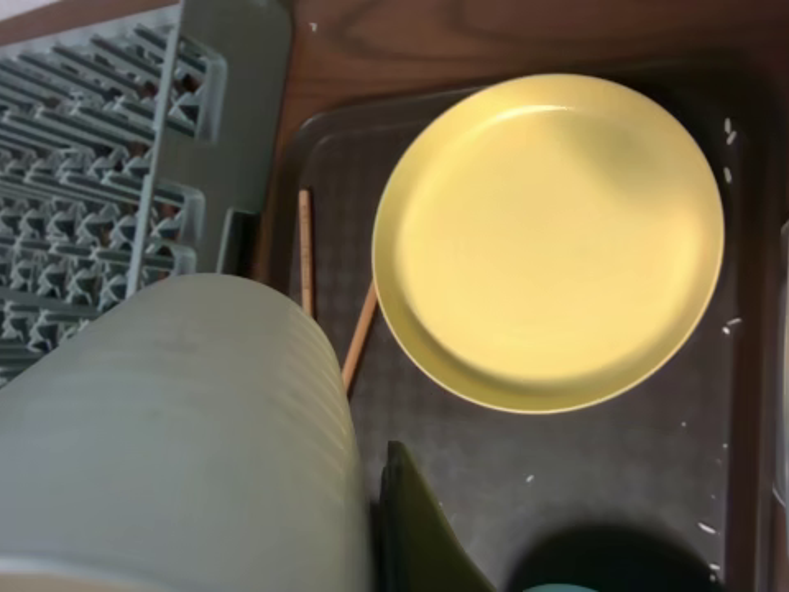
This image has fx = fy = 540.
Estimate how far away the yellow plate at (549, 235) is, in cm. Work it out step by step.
Actual size ≈ 18.4 cm
Edges: (373, 243), (722, 243)
Size in the image = 722 − 373 = 349 px
Depth = focal length × actual size ÷ size in the image = 540 × 18.4 ÷ 349 = 28.5 cm
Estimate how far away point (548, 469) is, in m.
0.290
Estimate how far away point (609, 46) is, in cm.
29.6
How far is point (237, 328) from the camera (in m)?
0.096
